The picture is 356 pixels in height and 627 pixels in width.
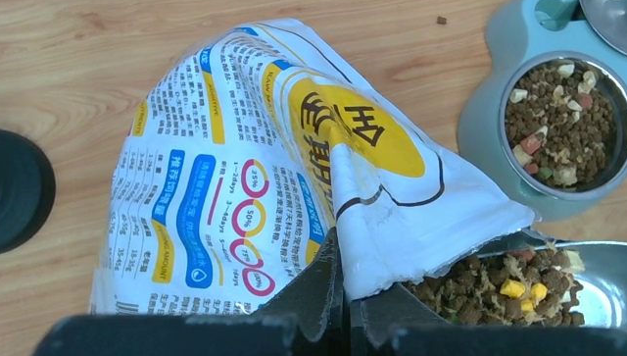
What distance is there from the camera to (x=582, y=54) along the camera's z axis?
1.169 ft

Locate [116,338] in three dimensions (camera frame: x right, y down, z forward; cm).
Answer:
(-1.6, 1.3, 3.4)

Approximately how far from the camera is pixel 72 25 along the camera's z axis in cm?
41.3

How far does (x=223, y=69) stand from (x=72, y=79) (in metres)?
0.267

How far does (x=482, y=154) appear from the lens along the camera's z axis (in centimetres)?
37.0

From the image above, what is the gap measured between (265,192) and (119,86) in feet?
0.922

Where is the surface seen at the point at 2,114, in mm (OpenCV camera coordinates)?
(-275, -56, 400)

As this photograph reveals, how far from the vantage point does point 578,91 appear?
362 millimetres

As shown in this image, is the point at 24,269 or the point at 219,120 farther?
the point at 24,269

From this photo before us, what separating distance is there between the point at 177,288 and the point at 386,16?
13.18 inches

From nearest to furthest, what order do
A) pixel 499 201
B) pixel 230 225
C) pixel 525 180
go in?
pixel 499 201 → pixel 230 225 → pixel 525 180

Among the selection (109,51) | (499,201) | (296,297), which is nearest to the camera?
(296,297)

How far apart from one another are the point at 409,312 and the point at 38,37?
1.494 ft

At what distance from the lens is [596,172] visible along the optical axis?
0.362 metres

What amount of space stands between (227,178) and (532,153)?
0.907ft

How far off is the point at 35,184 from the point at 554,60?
0.461 meters

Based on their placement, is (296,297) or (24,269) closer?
(296,297)

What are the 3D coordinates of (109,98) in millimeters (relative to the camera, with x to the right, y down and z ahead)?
(-185, -72, 403)

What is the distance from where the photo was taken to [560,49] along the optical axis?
1.182 ft

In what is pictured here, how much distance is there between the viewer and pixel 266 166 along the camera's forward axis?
7.57 inches

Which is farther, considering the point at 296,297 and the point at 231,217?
the point at 231,217

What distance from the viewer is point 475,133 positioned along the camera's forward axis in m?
0.374

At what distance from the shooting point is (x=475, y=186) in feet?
0.468
